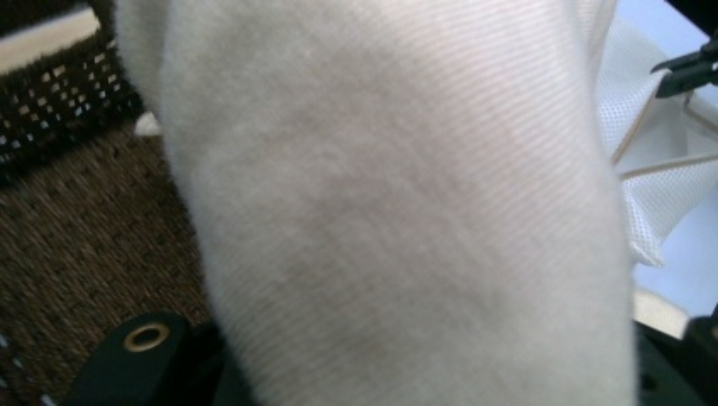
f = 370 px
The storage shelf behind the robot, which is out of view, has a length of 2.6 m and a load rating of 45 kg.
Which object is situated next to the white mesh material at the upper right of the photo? A dark, pointed object is next to the white mesh material.
Estimate depth: the cloth near x=398, y=210. Measure in cm. Roughly is fine. ~5 centimeters
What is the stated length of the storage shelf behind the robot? 2.6 m
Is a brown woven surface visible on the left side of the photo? Yes, it is visible.
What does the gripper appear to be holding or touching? A pale, ribbed fabric item
